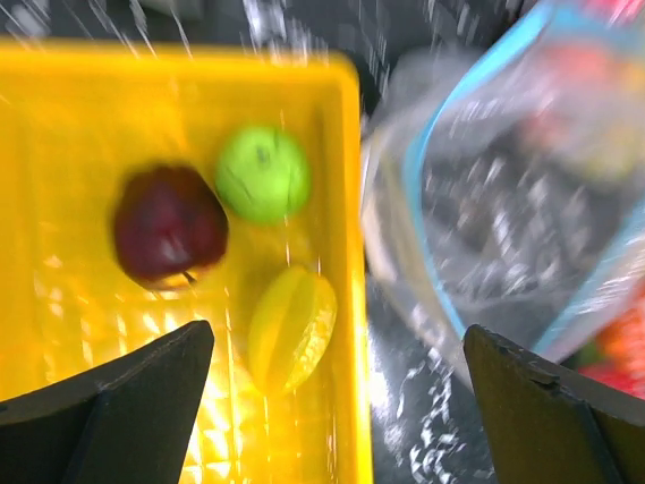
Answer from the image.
Would the fake food at column 263, row 172 make it through a 2.5 cm-wide passage?
No.

Depth of the yellow tray at column 48, row 160 from the viewer?
Depth: 31.6 cm.

Distance of the fake food at column 263, row 172 relative to the yellow tray at column 48, row 160?
16.4 cm or so.

How far does the camera sit from the fake food at column 263, row 172?
28.9 cm or so.

